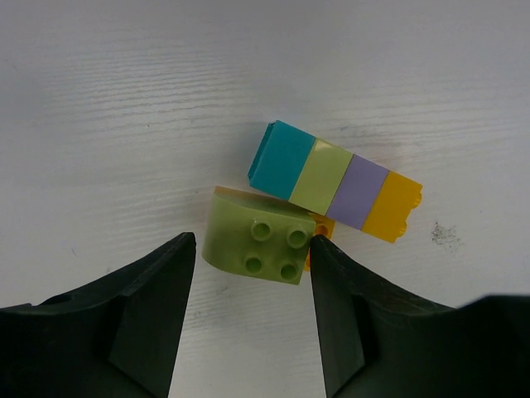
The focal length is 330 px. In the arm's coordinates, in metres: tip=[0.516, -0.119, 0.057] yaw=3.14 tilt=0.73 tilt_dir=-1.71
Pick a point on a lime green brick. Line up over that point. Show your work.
Lime green brick: pixel (258, 235)
Where the gripper would land: (249, 240)
Gap right in the picture ≈ 0.002 m
Gap up in the picture ≈ 0.006 m
Picture right, in the arm's axes = (cos(yaw), sin(yaw)) = (cos(3.14), sin(3.14)) = (-1.000, 0.002)
Picture up, in the arm's axes = (-sin(yaw), cos(yaw)) = (-0.002, -1.000)
Move = gap right × picture right + gap up × picture up = 0.002 × (-1.000, 0.002) + 0.006 × (-0.002, -1.000) = (-0.002, -0.006) m
New position = tip + move = (0.516, -0.119) + (-0.002, -0.006) = (0.514, -0.125) m
Length of the move = √((-0.002)² + (-0.006)²) = 0.006 m
Lined up to begin with (within 0.02 m)? 0.006 < 0.02, so yes
